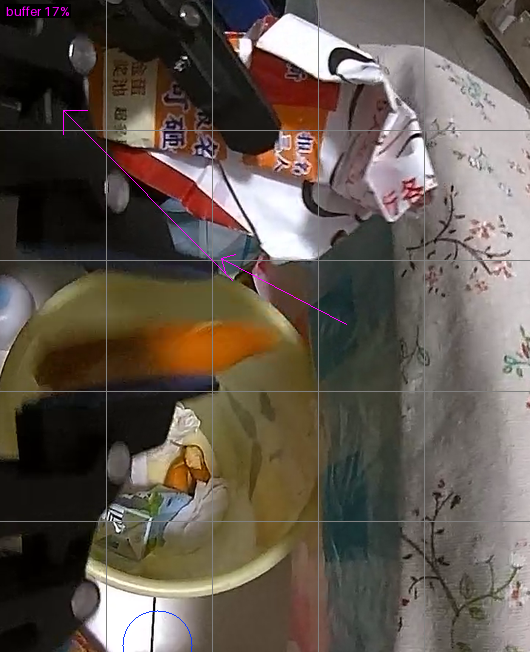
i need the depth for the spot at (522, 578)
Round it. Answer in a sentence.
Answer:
The distance between the lens and the spot at (522, 578) is 0.10 m.
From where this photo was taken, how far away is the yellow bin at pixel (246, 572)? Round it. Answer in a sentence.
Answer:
From where the picture was taken, the yellow bin at pixel (246, 572) is about 0.23 m away.
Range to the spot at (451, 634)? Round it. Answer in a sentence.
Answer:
The range from the camera to the spot at (451, 634) is 0.11 m.
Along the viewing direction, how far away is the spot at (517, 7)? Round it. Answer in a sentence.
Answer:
In this image, the depth of the spot at (517, 7) is roughly 1.70 m.
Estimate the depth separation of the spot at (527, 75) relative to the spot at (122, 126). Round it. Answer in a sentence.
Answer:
The difference in camera distance, the spot at (527, 75) minus the spot at (122, 126), is 1.45 m.
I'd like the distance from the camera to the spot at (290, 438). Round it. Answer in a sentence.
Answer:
The distance from the camera to the spot at (290, 438) comes out to 0.34 m.
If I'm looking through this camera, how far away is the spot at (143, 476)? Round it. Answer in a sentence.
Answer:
The spot at (143, 476) lies at roughly 0.43 m from the camera.
